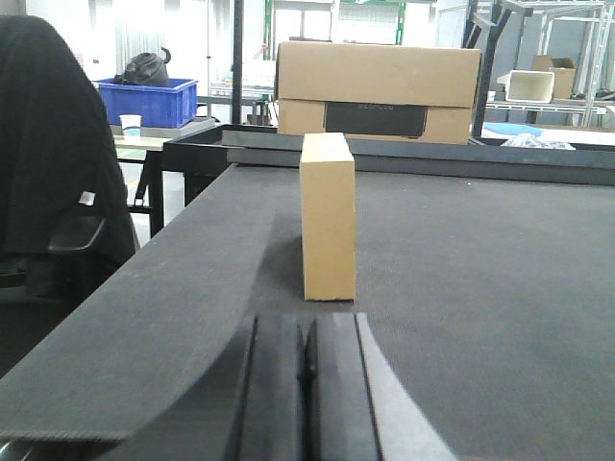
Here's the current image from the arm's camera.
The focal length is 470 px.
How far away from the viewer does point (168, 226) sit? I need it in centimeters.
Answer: 71.2 centimeters
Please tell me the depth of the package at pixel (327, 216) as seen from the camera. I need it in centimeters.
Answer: 48.1 centimeters
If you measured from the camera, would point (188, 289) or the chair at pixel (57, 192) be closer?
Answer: point (188, 289)
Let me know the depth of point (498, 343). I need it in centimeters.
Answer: 44.1 centimeters
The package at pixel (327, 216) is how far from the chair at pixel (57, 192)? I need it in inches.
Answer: 32.7 inches
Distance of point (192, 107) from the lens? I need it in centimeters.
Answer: 208.2 centimeters
